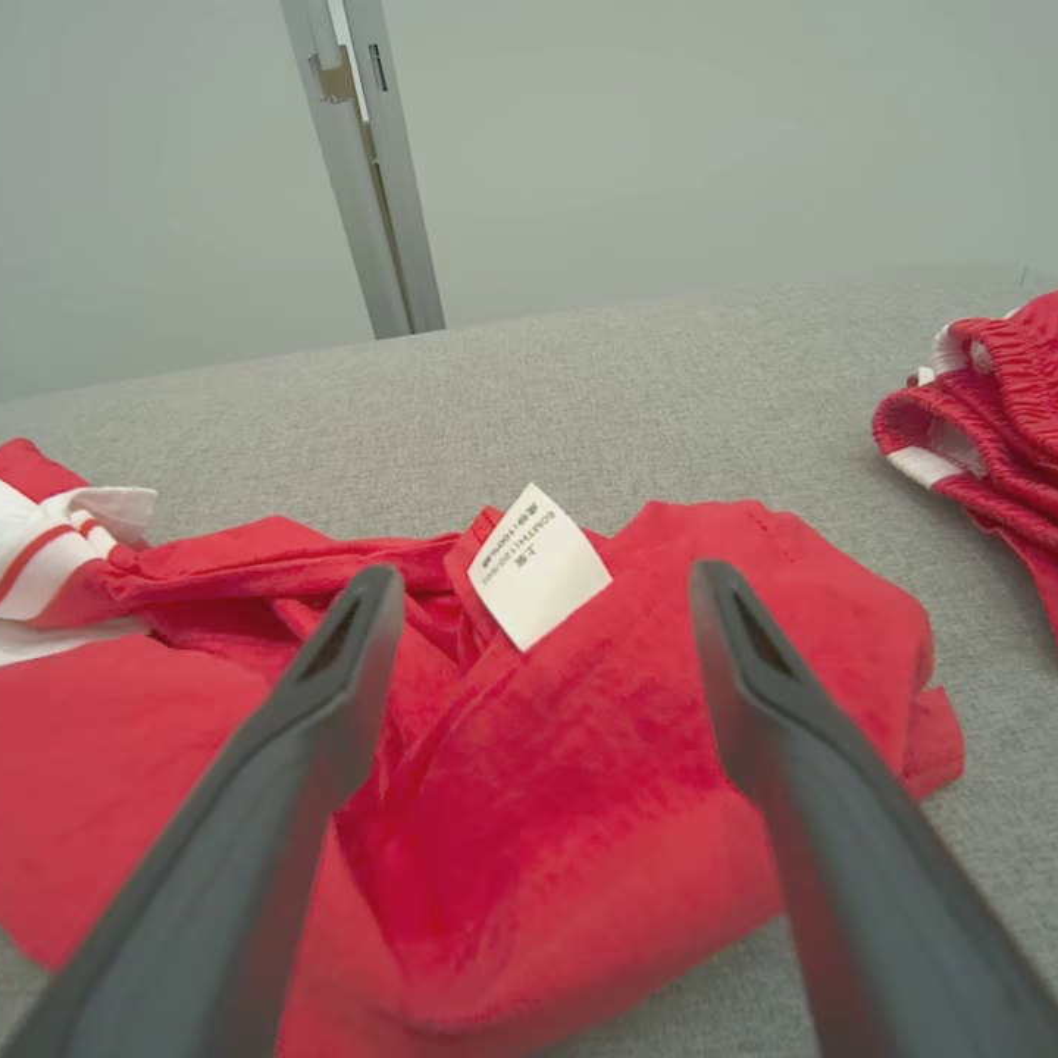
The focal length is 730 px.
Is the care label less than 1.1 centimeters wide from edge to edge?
no
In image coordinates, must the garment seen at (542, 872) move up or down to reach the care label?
up
